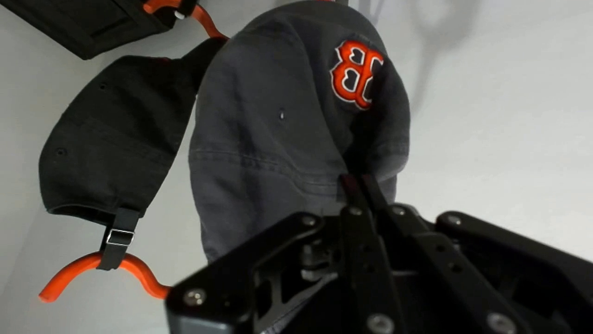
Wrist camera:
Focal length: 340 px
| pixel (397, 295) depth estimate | 7.8 cm. |
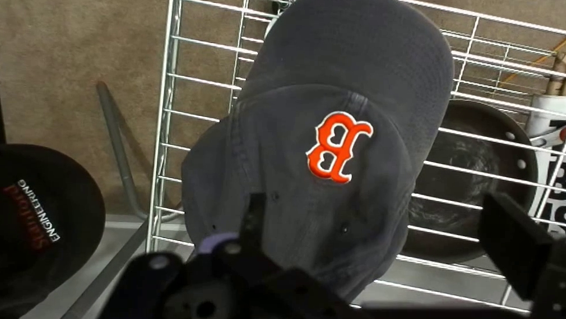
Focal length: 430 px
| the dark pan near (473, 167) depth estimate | 67.2 cm. |
